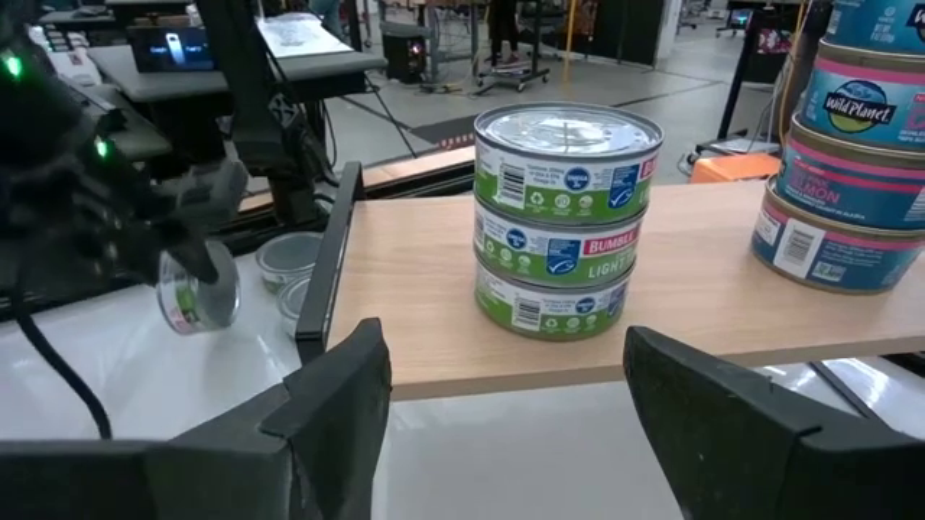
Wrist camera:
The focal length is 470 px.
[request] What's the distance from my viewpoint to the silver-lidded tin at (x=197, y=304)?
[reply] 39.6 cm
[request] Forward distance along the approach axis, fingertips to the green-labelled tin at (x=567, y=153)?
[reply] 9.4 cm
[request] Say the move that gets the fingers lined up with the green-labelled tin at (x=567, y=153).
[reply] right by 2.8 cm, up by 3.1 cm
[request] What's the left-right separation from the fingertips to the silver-lidded tin at (x=197, y=304)?
[reply] left by 24.3 cm
